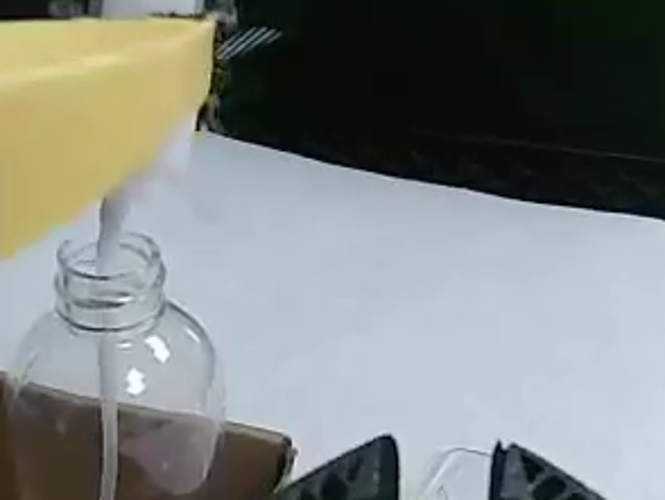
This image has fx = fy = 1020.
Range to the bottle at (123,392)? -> 200 mm
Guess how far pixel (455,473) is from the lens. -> 304 mm
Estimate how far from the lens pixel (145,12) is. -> 173 mm
